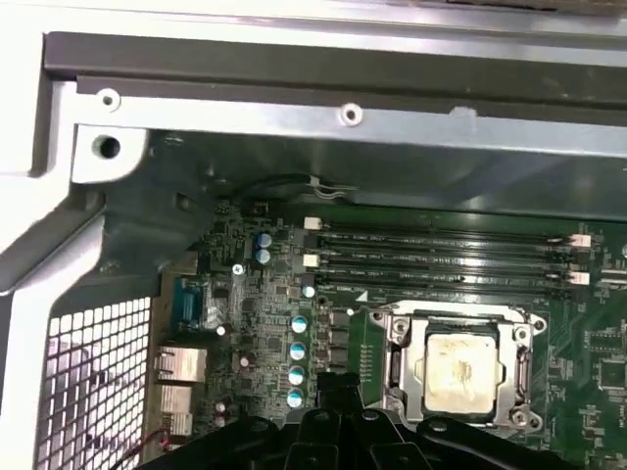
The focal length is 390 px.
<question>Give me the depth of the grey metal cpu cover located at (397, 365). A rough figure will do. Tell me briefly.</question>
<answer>The grey metal cpu cover located at (397, 365) sits about 22 cm away.</answer>
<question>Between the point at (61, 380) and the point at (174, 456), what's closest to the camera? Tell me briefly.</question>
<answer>Going with the point at (174, 456).</answer>
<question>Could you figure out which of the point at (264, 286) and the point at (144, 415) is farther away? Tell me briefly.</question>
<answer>I think the point at (264, 286).</answer>
